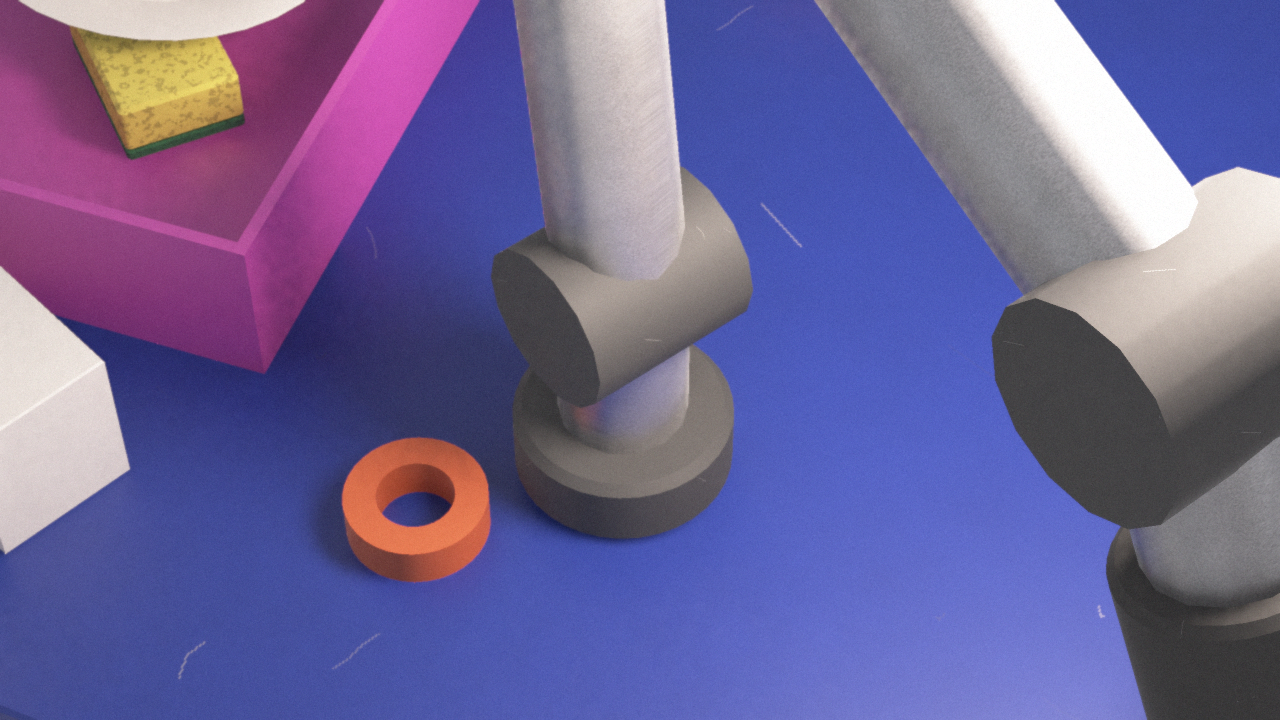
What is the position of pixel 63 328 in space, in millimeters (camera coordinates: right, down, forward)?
(-229, -13, 1090)

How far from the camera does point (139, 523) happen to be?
1116mm

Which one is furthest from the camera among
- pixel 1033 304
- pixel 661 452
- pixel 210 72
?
pixel 210 72

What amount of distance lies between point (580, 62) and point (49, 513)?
1.048 ft

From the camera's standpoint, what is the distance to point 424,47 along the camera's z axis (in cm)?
125.5

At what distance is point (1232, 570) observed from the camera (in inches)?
28.99

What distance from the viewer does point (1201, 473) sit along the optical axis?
2.279ft

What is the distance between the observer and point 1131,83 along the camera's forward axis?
1277 millimetres

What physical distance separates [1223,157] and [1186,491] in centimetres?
58.0

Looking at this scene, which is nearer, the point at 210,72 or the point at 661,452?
the point at 661,452

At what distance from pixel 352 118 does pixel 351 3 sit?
0.138 m

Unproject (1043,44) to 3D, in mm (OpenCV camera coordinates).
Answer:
(107, -83, 725)

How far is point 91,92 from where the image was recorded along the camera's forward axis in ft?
4.170

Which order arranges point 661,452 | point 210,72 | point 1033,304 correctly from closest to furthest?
point 1033,304, point 661,452, point 210,72

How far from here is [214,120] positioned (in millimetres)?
1246

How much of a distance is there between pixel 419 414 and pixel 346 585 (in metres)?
0.091

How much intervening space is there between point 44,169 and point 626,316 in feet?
1.154

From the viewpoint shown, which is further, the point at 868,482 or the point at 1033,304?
the point at 868,482

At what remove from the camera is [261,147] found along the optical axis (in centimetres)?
124.8

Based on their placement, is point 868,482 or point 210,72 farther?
point 210,72

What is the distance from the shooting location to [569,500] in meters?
1.095

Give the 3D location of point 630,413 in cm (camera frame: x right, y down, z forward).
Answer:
(-0.4, 2.1, 107.4)
